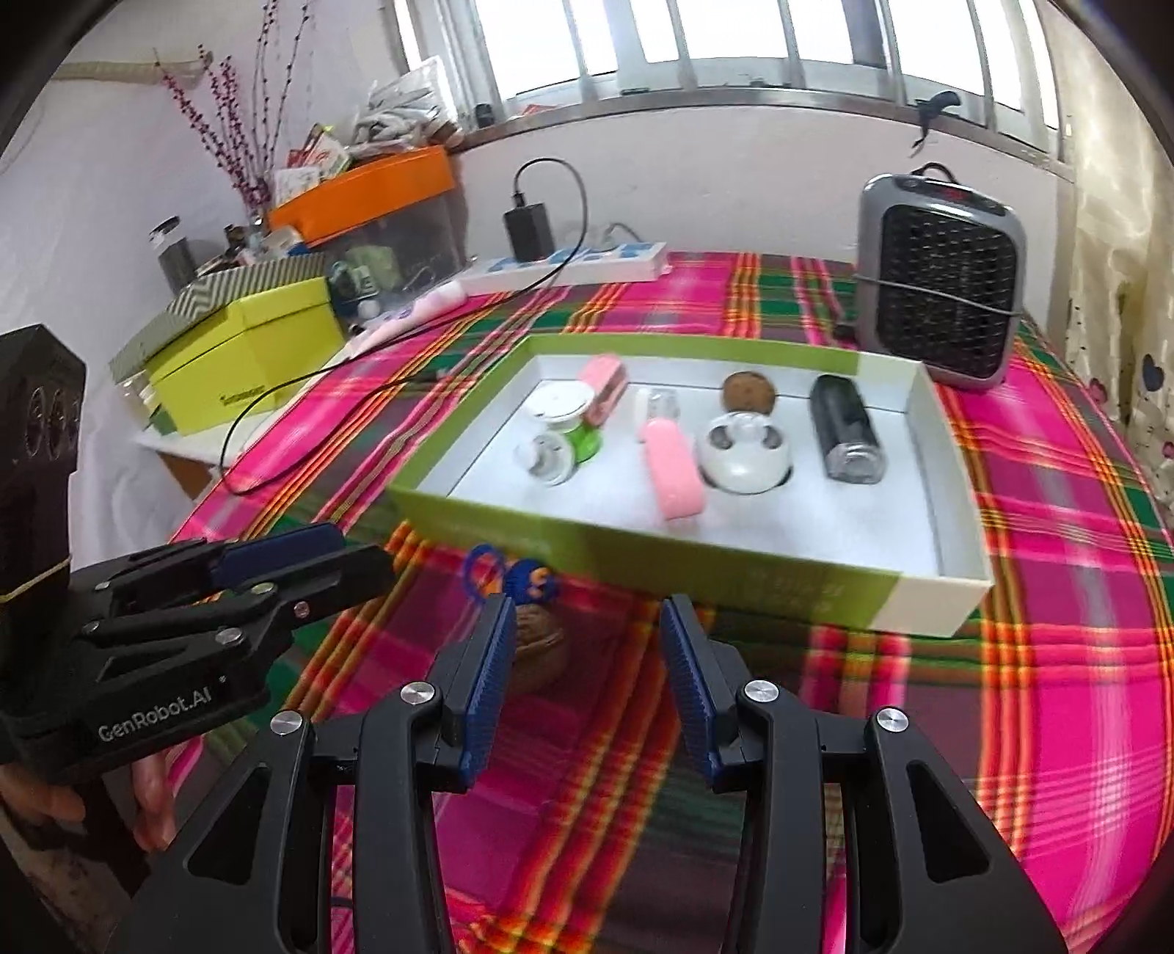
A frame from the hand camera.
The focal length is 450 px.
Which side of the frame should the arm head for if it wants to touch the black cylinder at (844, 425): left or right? right
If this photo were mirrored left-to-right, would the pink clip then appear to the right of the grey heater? yes
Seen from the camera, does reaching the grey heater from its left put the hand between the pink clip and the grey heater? yes
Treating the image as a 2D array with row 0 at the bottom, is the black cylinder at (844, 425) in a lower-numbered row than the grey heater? yes
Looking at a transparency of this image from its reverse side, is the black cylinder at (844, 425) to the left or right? left
